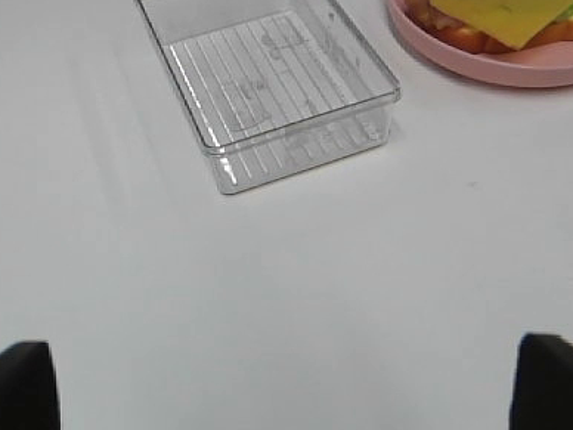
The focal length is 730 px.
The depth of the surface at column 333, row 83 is 54.0 centimeters.
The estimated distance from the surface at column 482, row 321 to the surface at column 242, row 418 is 14.2 centimeters.
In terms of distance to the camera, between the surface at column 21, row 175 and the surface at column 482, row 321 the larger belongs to the surface at column 21, row 175.
